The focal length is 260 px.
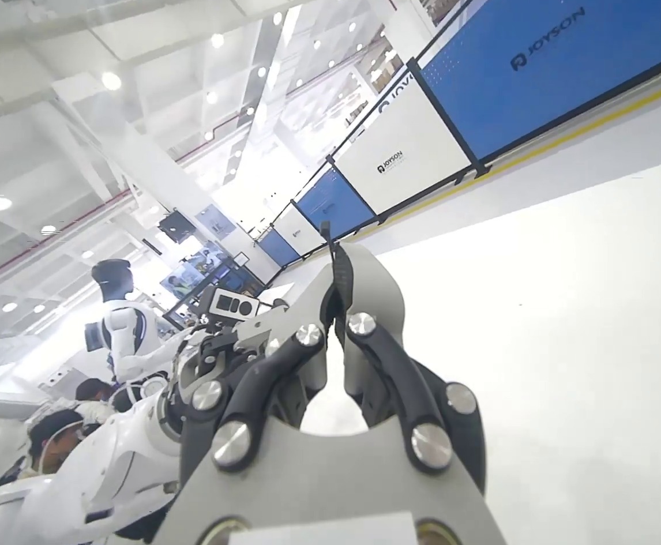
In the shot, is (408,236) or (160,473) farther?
(408,236)

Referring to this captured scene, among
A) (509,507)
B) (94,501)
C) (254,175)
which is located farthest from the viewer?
(254,175)

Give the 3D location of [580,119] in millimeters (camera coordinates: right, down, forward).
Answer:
(1759, -1075, 1599)

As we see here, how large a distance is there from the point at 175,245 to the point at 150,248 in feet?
2.19

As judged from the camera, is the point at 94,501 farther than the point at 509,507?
Yes

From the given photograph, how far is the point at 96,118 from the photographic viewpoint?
10.292 feet

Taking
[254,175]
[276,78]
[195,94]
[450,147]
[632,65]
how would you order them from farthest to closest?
[254,175], [276,78], [195,94], [450,147], [632,65]

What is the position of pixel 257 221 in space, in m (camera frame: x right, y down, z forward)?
(-1.455, -1.052, 5.346)

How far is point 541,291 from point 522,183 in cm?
185.3

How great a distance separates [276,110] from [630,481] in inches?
254.85

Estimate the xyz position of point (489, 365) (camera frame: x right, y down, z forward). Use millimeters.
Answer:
(178, 103, 275)

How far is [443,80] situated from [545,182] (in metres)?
1.11

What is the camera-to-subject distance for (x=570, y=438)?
18.6 centimetres

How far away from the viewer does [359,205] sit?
3.39m

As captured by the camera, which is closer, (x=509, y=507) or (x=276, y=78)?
(x=509, y=507)

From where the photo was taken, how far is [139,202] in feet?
15.24

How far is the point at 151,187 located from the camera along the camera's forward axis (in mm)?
3678

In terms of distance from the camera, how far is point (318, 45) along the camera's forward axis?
17.022ft

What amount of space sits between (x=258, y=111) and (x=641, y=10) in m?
5.52

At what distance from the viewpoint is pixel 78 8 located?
256.0cm

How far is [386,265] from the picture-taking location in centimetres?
66.2

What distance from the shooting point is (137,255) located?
16.814 ft

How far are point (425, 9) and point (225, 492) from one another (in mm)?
6273
